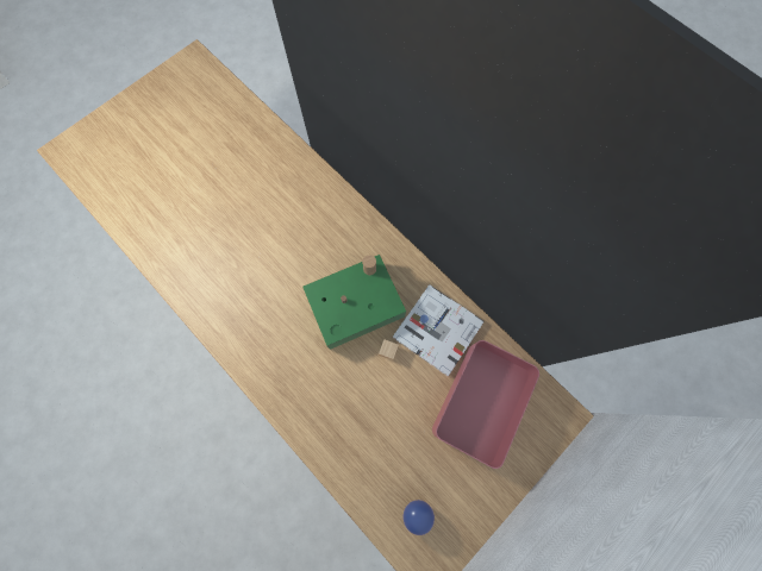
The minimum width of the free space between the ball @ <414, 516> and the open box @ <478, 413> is 12.9 centimeters.
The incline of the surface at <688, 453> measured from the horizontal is 90 deg.
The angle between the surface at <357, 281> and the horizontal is 0 deg.
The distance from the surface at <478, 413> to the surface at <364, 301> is 37.2 centimeters.
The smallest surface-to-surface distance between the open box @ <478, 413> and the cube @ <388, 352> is 15.1 centimeters.
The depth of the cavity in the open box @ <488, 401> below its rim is 6.7 centimeters.
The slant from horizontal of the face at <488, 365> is 0 deg.
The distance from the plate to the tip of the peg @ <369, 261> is 5.7 centimeters.
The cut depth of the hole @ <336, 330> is 0.5 centimeters.
